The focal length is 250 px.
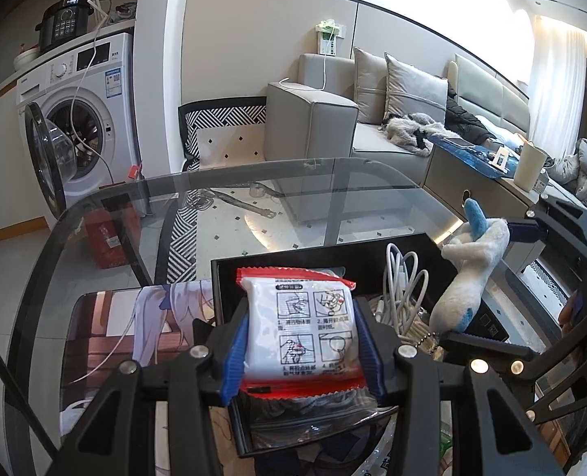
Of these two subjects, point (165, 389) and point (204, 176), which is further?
point (204, 176)

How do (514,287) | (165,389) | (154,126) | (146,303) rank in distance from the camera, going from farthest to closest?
1. (154,126)
2. (514,287)
3. (146,303)
4. (165,389)

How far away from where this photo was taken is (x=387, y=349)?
79 mm

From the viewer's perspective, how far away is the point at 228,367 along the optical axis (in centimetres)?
7.4

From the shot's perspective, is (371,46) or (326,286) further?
(371,46)

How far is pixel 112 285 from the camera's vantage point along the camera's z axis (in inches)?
8.47

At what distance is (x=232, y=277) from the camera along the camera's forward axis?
0.163 metres

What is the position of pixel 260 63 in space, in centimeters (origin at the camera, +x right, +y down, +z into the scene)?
(-20.3, -102.2, 120.4)

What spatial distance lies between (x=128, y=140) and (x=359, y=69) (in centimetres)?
122.6

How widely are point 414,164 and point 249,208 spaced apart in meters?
0.902

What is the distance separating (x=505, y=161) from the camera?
0.547 m

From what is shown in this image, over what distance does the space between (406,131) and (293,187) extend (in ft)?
2.708

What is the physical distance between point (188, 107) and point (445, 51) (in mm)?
1957

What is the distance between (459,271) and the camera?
13.3 cm

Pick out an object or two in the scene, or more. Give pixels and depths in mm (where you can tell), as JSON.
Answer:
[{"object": "side cabinet", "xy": [490, 180], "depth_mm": 548}, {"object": "round glass table", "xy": [224, 184]}, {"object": "washing machine", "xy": [86, 103]}, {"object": "printed mat", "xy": [114, 327], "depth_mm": 179}, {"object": "black tray", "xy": [224, 294]}, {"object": "grey sofa", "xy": [314, 123], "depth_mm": 784}]

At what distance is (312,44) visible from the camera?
1183 millimetres

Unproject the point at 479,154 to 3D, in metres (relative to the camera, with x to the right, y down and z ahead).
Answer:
(0.614, -0.282, 0.627)

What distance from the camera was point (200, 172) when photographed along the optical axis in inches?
17.08
